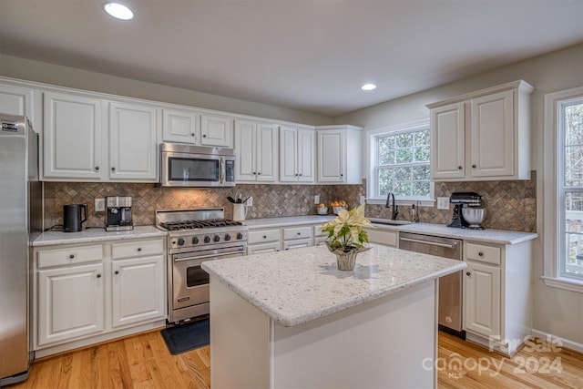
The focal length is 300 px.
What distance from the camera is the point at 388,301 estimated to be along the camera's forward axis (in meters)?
1.41

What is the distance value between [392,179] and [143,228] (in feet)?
10.0

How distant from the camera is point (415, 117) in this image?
356 cm

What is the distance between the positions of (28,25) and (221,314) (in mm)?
2435

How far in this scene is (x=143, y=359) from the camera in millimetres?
2330

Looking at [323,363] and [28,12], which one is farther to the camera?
[28,12]

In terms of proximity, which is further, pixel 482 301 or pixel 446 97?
pixel 446 97

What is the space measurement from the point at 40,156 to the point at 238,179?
71.2 inches

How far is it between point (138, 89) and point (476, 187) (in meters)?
3.66

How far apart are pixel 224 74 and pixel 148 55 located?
0.72m

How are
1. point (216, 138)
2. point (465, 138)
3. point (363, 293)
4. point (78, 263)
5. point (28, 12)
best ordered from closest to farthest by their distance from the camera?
point (363, 293) < point (28, 12) < point (78, 263) < point (465, 138) < point (216, 138)

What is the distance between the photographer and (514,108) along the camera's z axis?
2.52 metres

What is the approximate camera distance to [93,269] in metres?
2.45

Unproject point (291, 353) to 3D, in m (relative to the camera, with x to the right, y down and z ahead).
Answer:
(0.00, 0.59, 1.11)

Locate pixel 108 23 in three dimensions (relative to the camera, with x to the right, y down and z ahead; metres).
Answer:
(-1.28, -1.20, 2.08)

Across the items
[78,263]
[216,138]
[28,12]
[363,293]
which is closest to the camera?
[363,293]

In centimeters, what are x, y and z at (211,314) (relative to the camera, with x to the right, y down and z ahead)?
(-44, 66, 163)

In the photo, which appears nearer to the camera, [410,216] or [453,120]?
[453,120]

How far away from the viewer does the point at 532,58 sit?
8.65ft

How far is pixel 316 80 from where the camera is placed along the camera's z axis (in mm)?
3180

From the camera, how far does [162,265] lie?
2768 mm

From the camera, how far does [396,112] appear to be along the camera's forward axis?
3791mm

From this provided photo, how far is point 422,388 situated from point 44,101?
341 cm
